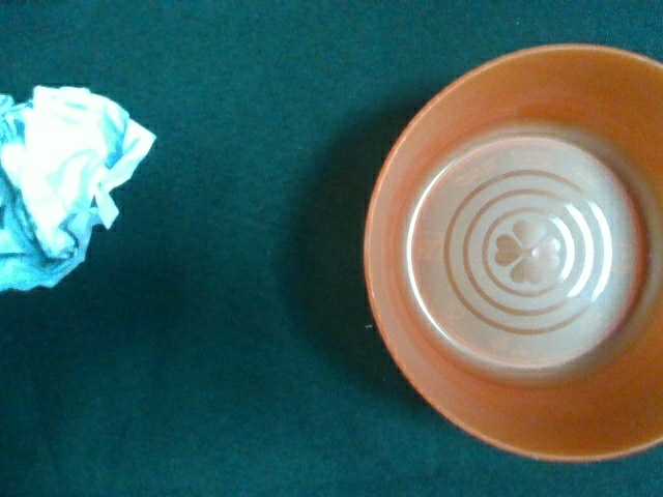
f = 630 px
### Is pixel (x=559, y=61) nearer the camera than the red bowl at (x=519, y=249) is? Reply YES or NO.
YES

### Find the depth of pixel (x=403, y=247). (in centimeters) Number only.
22.5

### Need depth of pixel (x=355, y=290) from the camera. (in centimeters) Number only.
23.0

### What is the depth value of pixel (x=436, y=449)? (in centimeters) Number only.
22.9

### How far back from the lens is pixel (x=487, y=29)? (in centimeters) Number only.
22.8

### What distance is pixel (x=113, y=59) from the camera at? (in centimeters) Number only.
23.1

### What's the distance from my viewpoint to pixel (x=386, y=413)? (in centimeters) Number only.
23.0

